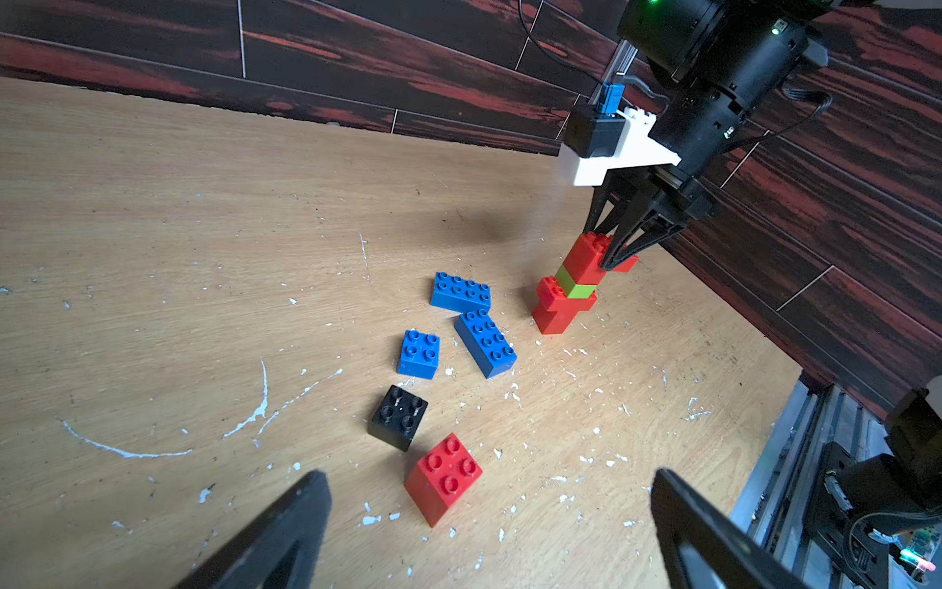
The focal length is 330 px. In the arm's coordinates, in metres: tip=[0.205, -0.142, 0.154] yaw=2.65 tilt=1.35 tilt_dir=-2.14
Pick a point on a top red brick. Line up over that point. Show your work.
Top red brick: pixel (586, 252)
Spot straight below the gripper: below the picture
Offset right in the picture: about 0.123 m
Offset up in the picture: about 0.234 m
Picture right, in the arm's axes = (cos(yaw), sin(yaw)) = (cos(2.65), sin(2.65)) = (-0.882, 0.472)
Picture up, in the arm's axes = (-sin(yaw), cos(yaw)) = (-0.472, -0.882)
Move = offset right * picture right + offset up * picture up = 0.123 * (-0.882, 0.472) + 0.234 * (-0.472, -0.882) = (-0.219, -0.148) m
Target = tip + move = (0.205, -0.142) + (-0.219, -0.148) = (-0.014, -0.290) m
Distance to move = sqrt((-0.219)^2 + (-0.148)^2) = 0.264 m
Lined up before the move (within 0.02 m)? 0.264 >= 0.02, so no
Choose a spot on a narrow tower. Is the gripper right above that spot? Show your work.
Narrow tower: pixel (564, 302)
Spot straight below the gripper: below the picture
Offset right in the picture: about 0.130 m
Offset up in the picture: about 0.226 m
Picture right, in the arm's axes = (cos(yaw), sin(yaw)) = (cos(2.65), sin(2.65)) = (-0.882, 0.472)
Picture up, in the arm's axes = (-sin(yaw), cos(yaw)) = (-0.472, -0.882)
Move = offset right * picture right + offset up * picture up = 0.130 * (-0.882, 0.472) + 0.226 * (-0.472, -0.882) = (-0.221, -0.138) m
Target = tip + move = (0.205, -0.142) + (-0.221, -0.138) = (-0.016, -0.280) m
Distance to move = sqrt((-0.221)^2 + (-0.138)^2) = 0.261 m
Lined up (within 0.02 m)? 0.261 >= 0.02, so no
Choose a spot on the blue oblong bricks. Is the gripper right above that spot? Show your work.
Blue oblong bricks: pixel (460, 293)
Spot straight below the gripper: below the picture
Offset right in the picture: about 0.024 m
Offset up in the picture: about 0.231 m
Picture right, in the arm's axes = (cos(yaw), sin(yaw)) = (cos(2.65), sin(2.65)) = (-0.882, 0.472)
Picture up, in the arm's axes = (-sin(yaw), cos(yaw)) = (-0.472, -0.882)
Move = offset right * picture right + offset up * picture up = 0.024 * (-0.882, 0.472) + 0.231 * (-0.472, -0.882) = (-0.130, -0.192) m
Target = tip + move = (0.205, -0.142) + (-0.130, -0.192) = (0.075, -0.334) m
Distance to move = sqrt((-0.130)^2 + (-0.192)^2) = 0.232 m
Lined up (within 0.02 m)? 0.232 >= 0.02, so no
